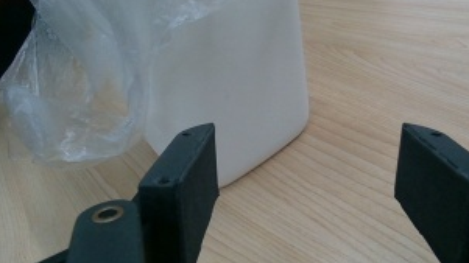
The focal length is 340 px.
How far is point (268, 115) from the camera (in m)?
0.21
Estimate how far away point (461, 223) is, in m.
0.07
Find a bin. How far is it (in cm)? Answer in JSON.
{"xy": [236, 91], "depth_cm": 18.9}
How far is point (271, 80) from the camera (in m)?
0.20
